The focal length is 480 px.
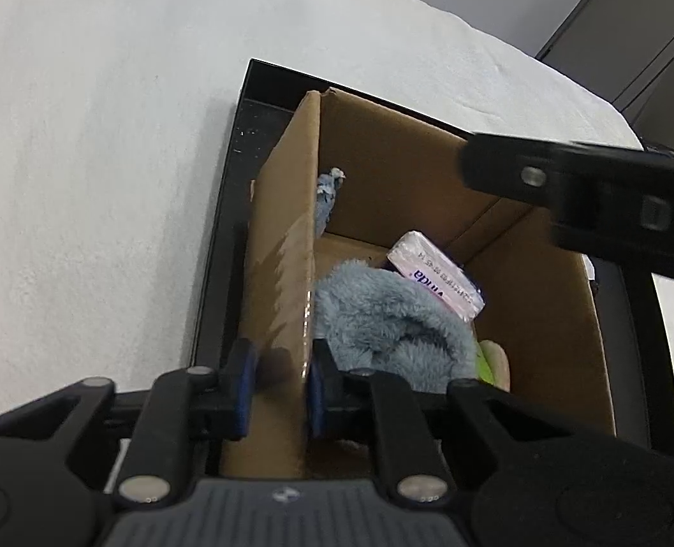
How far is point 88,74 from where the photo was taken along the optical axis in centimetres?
27.5

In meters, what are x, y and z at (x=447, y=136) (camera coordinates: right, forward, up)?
(0.055, 0.221, 0.065)

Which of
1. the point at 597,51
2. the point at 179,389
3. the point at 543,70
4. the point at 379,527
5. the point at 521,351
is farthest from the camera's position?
the point at 597,51

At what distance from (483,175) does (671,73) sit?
2.799 ft

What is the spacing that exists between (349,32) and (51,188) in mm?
341

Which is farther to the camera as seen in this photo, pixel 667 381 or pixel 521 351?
pixel 667 381

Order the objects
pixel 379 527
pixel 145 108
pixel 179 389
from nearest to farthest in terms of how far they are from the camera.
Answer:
1. pixel 379 527
2. pixel 179 389
3. pixel 145 108

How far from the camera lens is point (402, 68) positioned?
0.450m

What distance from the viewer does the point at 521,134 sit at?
48.8 centimetres

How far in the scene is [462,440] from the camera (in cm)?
8.7

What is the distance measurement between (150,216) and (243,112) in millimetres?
108

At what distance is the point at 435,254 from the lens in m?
0.220

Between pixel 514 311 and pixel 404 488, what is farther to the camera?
pixel 514 311

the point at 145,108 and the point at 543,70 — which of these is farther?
the point at 543,70

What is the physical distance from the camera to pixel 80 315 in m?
0.204

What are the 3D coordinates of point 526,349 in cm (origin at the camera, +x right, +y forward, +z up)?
(10.3, 24.3, -4.2)

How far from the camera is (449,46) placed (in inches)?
20.78

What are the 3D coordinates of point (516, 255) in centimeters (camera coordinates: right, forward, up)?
(10.4, 26.1, 0.9)

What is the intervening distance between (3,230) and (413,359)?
0.690 ft

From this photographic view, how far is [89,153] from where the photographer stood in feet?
0.813

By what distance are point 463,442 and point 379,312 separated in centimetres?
10.4

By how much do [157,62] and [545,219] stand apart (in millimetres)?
285

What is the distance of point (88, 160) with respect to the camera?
24.5 centimetres
